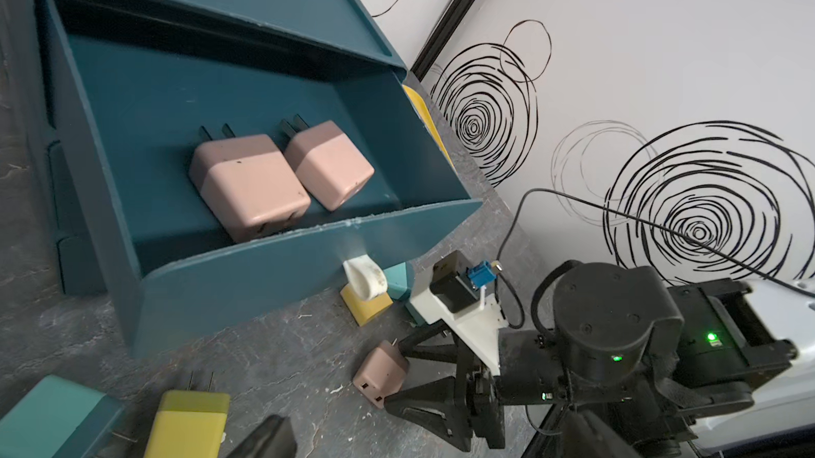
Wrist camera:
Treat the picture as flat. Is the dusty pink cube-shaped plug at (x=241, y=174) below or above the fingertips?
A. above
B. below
A
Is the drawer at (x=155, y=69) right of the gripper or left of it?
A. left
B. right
A
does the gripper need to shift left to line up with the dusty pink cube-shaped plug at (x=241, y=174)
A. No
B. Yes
B
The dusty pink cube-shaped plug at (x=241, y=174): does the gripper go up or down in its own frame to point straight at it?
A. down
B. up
B
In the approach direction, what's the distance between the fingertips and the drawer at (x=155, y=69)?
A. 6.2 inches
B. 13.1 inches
A
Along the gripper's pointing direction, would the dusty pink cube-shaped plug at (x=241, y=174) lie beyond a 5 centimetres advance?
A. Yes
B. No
A
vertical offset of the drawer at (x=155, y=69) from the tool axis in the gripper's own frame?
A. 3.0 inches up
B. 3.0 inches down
A
